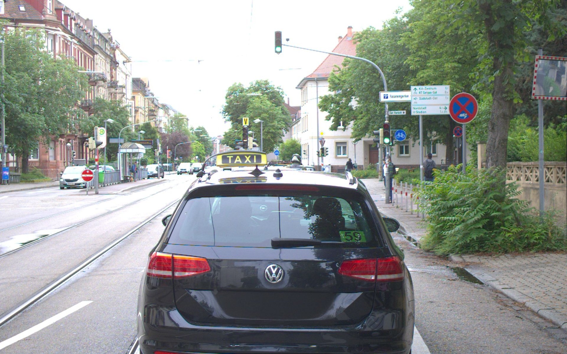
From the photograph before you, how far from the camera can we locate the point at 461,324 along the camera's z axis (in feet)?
32.8

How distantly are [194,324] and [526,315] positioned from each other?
5.94 m

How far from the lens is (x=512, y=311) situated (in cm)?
1103

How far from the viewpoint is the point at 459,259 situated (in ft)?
55.0

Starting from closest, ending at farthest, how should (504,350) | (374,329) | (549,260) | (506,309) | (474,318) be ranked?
(374,329) < (504,350) < (474,318) < (506,309) < (549,260)

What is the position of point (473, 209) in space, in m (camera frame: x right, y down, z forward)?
(3.29, 0.61, 17.32)

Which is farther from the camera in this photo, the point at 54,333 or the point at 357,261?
the point at 54,333

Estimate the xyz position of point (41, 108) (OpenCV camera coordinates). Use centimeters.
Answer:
(-1842, -496, 7749)

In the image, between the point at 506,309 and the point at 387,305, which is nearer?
the point at 387,305

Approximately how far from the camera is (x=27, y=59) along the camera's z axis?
78.6 meters

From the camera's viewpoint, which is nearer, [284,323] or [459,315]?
[284,323]

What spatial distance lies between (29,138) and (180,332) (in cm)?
7598

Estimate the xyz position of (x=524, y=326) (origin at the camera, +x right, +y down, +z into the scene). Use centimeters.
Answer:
(238, 149, 993)

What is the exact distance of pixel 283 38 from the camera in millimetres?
37869

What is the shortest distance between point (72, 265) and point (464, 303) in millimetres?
6332

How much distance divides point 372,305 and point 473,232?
38.5 ft

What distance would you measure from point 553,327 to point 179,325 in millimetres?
5301

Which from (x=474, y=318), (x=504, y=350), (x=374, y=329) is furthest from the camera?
(x=474, y=318)

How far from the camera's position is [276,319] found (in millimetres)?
5775

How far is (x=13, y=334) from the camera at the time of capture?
29.6 feet

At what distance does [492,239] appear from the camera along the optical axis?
55.7 ft

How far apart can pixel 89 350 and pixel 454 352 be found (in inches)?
119

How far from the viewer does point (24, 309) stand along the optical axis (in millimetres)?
10686
